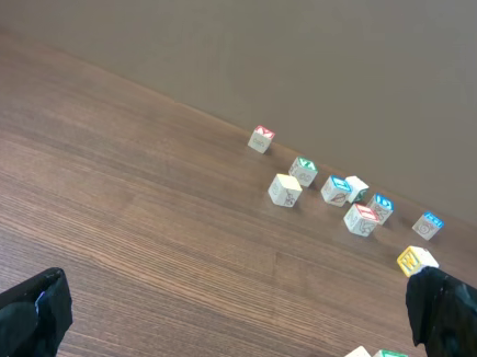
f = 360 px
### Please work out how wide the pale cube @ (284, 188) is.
Something like 3.7cm.

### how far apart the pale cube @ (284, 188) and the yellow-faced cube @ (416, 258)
Roughly 18.7cm in a straight line.

